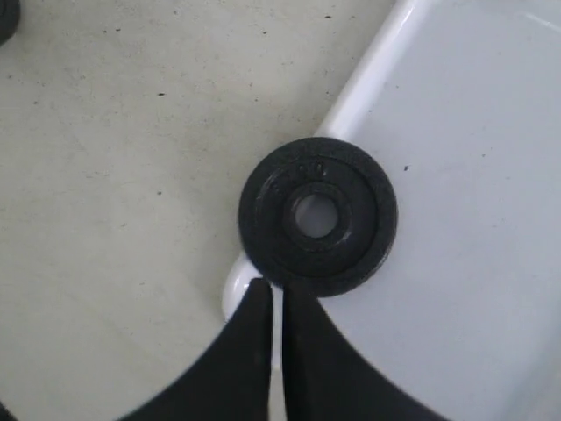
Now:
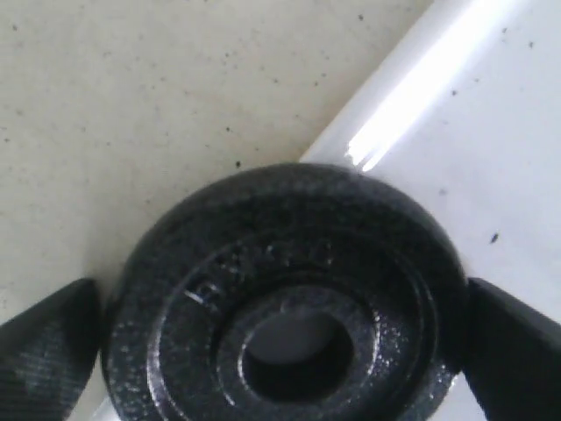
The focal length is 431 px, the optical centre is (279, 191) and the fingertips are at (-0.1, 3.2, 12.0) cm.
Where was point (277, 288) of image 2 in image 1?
[304, 183]
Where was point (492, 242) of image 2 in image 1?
[405, 170]
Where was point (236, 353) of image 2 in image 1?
[290, 211]
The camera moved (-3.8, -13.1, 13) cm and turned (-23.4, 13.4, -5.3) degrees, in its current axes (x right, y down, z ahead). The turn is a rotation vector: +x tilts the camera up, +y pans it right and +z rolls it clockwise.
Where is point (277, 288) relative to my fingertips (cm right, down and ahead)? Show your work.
Same point in image 1: (304, 183)
Lens distortion: small
Without the rotation = (304, 183) rotated by (23.4, -13.4, 5.3) degrees = (208, -10)
Disparity in y = -10 - 288 = -298 px
Pixels from centre = -10 - 191 = -201 px
Depth = (focal length × move down - pixels from centre × move ahead) / disparity = (431 × (-13.1) - (-201) × 13) / (-298) = (-5646.1 - (-2613)) / (-298) = -3033.1 / (-298) = 10.2 cm
Right of the camera = (x - centre x) × depth / focal length = (277 - 279) × 10.2 / 431 = 0.0 cm
Down from the camera = (y - centre y) × depth / focal length = (288 - 191) × 10.2 / 431 = 2.3 cm
Offset = (right, down, depth) - fingertips = (0.0, 2.3, 10.2) - (-0.1, 3.2, 12.0) = (0.1, -0.9, -1.8) cm
Between the fingers? maybe
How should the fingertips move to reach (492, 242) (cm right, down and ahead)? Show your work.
Same point in image 1: (405, 170)
Lens distortion: small
Without the rotation = (405, 170) rotated by (23.4, -13.4, 5.3) degrees = (317, -8)
Disparity in y = -8 - 242 = -250 px
Pixels from centre = -8 - 191 = -199 px
Depth = (focal length × move down - pixels from centre × move ahead) / disparity = (431 × (-13.1) - (-199) × 13) / (-250) = (-5646.1 - (-2587)) / (-250) = -3059.1 / (-250) = 12.2 cm
Right of the camera = (x - centre x) × depth / focal length = (492 - 279) × 12.2 / 431 = 6.0 cm
Down from the camera = (y - centre y) × depth / focal length = (242 - 191) × 12.2 / 431 = 1.4 cm
Offset = (right, down, depth) - fingertips = (6.0, 1.4, 12.2) - (-0.1, 3.2, 12.0) = (6.1, -1.8, 0.2) cm
Between the fingers? no
